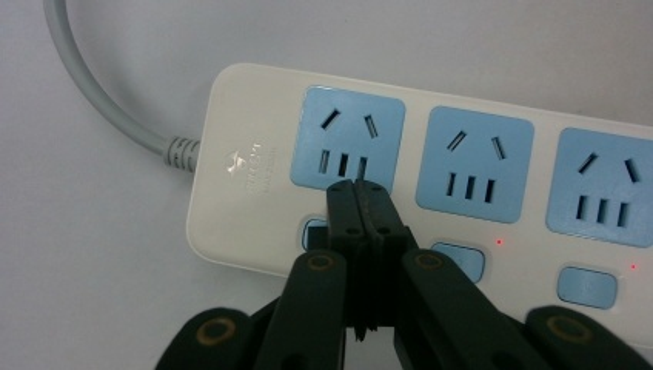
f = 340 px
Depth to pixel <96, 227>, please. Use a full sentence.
As far as I can tell, pixel <96, 227> is 14.6 centimeters from the camera.

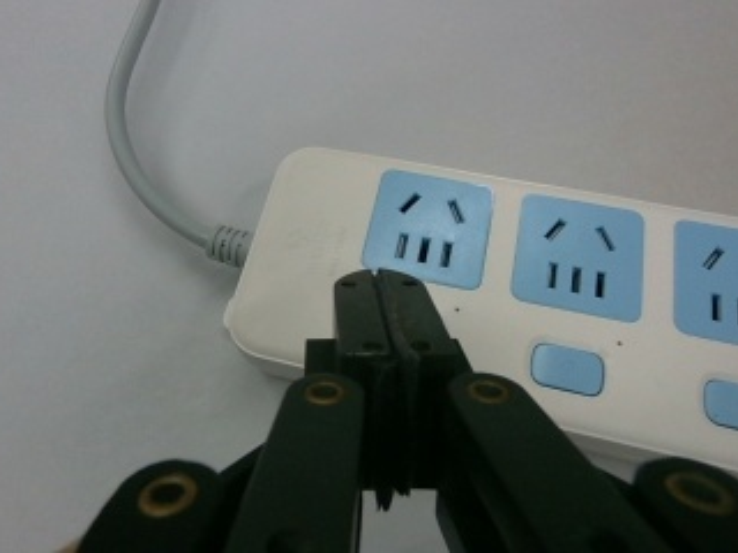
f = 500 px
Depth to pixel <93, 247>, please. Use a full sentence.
As far as I can tell, pixel <93, 247> is 17.8 centimeters from the camera.

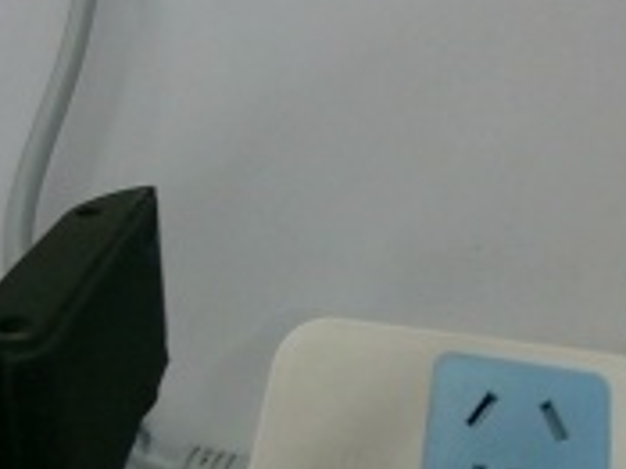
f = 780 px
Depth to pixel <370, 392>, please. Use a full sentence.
As far as I can tell, pixel <370, 392> is 15.8 centimeters from the camera.

